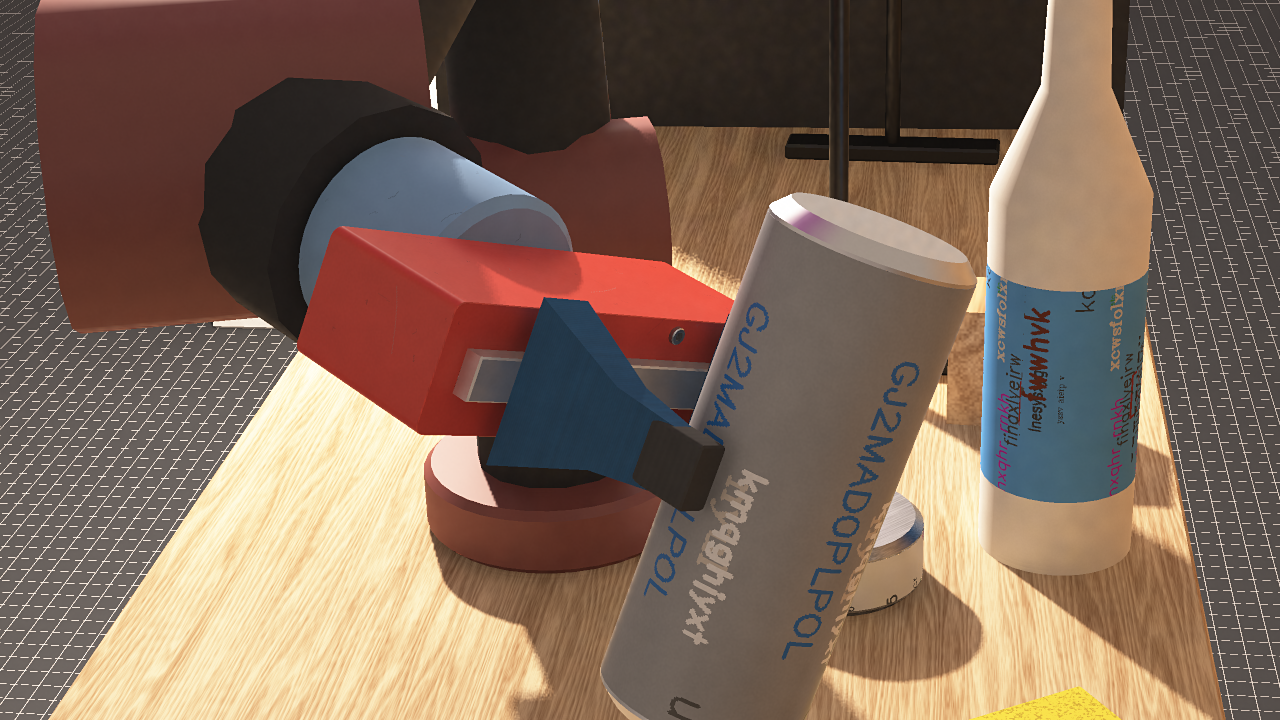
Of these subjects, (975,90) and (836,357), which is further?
(975,90)

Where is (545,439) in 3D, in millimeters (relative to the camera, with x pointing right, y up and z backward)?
(-23, -20, -541)

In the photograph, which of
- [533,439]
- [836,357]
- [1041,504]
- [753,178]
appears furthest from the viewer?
[753,178]

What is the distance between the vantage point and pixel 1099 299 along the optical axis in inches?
40.21

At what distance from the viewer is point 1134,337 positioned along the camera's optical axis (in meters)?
1.042

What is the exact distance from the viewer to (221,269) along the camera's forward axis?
2.113 feet

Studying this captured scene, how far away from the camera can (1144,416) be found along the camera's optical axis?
1.241m

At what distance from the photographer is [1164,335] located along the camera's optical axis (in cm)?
286.5

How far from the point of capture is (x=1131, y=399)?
1055 mm

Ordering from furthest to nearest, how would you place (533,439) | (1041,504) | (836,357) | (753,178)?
1. (753,178)
2. (1041,504)
3. (533,439)
4. (836,357)

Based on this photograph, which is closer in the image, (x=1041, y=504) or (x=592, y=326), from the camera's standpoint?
(x=592, y=326)

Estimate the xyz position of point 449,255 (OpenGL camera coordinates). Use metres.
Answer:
(-0.049, 0.027, -0.570)

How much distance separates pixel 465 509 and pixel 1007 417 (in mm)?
270

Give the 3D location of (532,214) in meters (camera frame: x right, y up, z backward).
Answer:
(-0.030, 0.040, -0.608)

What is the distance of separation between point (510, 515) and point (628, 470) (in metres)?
0.562

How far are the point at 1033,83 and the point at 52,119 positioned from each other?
118.2 cm

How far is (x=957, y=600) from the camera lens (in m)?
1.061

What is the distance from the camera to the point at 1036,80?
170.3cm

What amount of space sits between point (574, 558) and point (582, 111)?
0.220 meters

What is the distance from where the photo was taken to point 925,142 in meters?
1.661

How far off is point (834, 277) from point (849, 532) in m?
0.063

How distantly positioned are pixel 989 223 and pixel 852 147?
0.621 metres

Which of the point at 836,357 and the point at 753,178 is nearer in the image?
the point at 836,357
